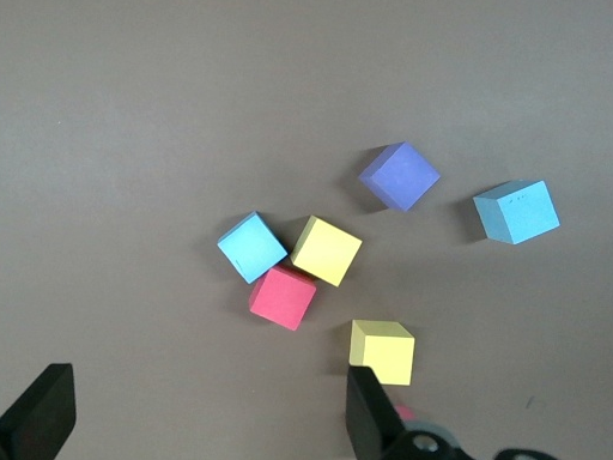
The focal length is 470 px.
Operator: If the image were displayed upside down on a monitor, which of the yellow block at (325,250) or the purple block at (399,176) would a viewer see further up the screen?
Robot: the yellow block
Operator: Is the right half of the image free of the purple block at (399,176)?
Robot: no
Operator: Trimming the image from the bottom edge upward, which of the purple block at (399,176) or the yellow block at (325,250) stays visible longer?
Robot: the purple block
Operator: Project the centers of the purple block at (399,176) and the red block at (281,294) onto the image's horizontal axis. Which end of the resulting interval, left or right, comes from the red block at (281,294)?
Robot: left
